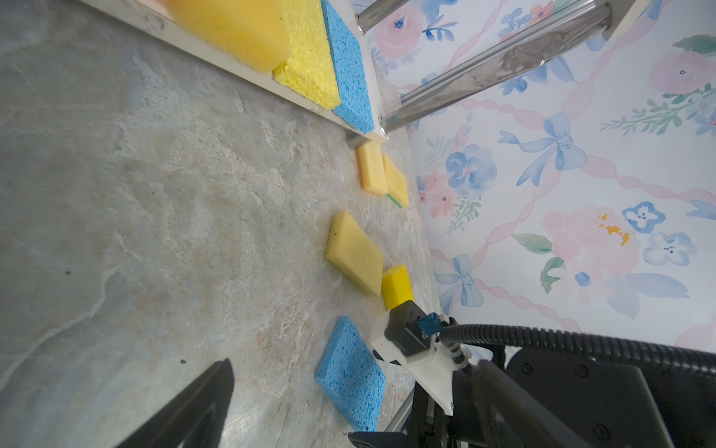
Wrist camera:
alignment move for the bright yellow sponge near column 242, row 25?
Adjust 64mm to the left and 123mm up.
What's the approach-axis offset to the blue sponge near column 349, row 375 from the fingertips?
The blue sponge near column 349, row 375 is 126mm ahead.
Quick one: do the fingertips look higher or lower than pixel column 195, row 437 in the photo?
In the photo, the fingertips appear higher than pixel column 195, row 437.
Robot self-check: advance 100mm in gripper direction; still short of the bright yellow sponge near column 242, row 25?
Yes
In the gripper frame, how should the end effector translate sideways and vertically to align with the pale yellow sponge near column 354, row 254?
Shift 7mm to the right and 90mm down.
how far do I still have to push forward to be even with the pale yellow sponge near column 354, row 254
225mm more.
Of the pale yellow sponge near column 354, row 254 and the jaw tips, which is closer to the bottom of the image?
The jaw tips are nearer the bottom of the image than the pale yellow sponge near column 354, row 254.
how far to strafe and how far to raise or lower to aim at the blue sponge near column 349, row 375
Slide 1mm to the left and 180mm down.
